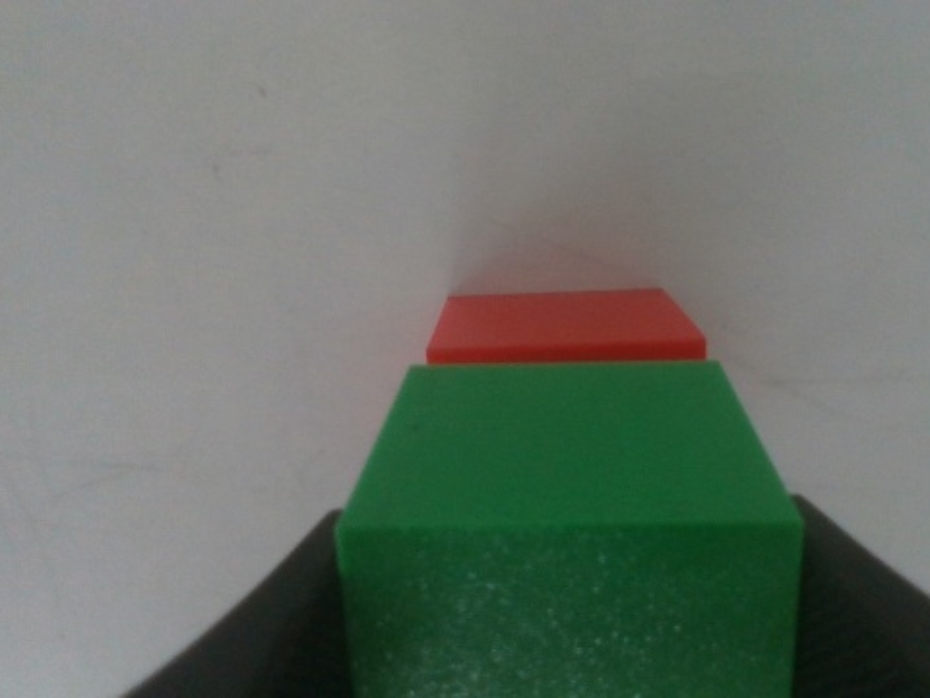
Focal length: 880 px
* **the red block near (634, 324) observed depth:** 6.9 inches
